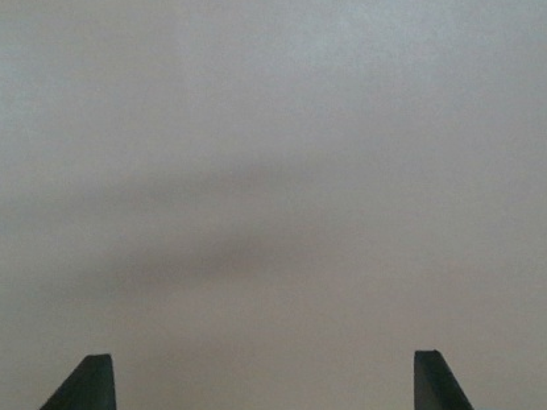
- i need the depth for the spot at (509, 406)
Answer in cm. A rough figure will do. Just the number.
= 69
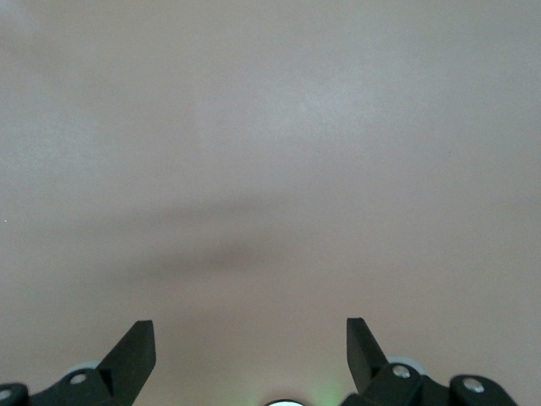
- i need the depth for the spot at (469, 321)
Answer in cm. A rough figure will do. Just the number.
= 67
